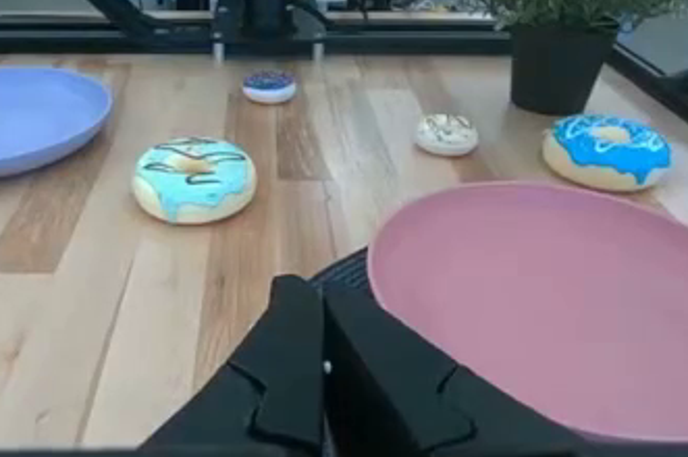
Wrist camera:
Query: Assuming the gripper stays put, which way should the pink plate @ <610, 316> be moved to align with it? Answer left or right.
Result: left
Query: For the gripper to reach the pink plate @ <610, 316>, is the correct image-space direction down or up?
Result: down
